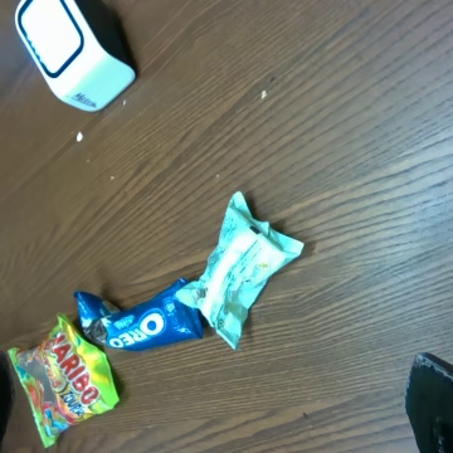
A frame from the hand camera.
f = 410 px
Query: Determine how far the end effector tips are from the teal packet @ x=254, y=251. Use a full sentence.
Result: Measured from the fingertips, the teal packet @ x=254, y=251 is 24.6 cm away.
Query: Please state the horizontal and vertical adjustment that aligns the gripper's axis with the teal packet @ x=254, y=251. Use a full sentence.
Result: The in-plane displacement from the gripper axis to the teal packet @ x=254, y=251 amounts to 3.7 cm right and 8.9 cm down.
